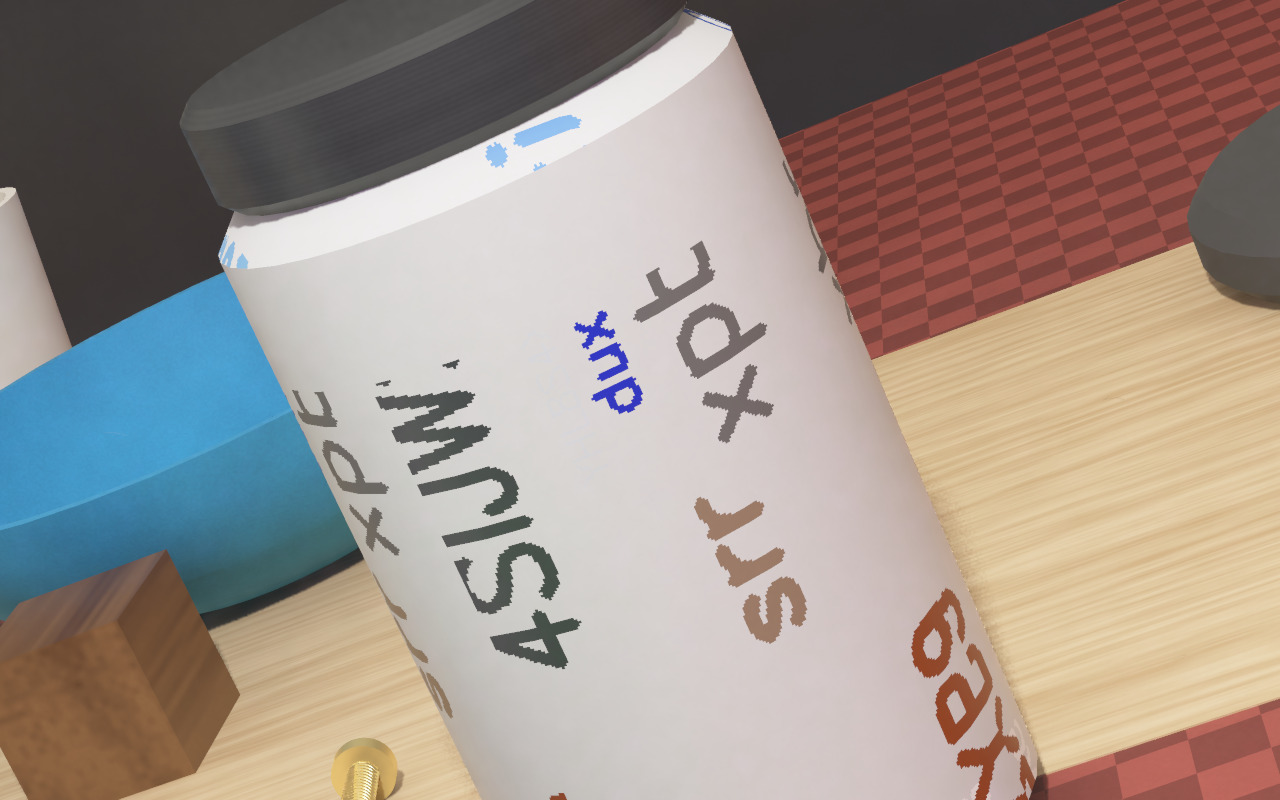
Q: Does point x=278, y=468 appear closer to the camera than point x=576, y=583 in this picture? Return JSON.
A: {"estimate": false}
Q: Please determine whether point x=692, y=201 is closer to the camera than the block located at x=110, y=685. Return JSON.
A: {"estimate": true}
Q: Please tell me the depth of point x=1229, y=694 as seen from the camera. [meters] Return JSON.
A: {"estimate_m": 0.422}
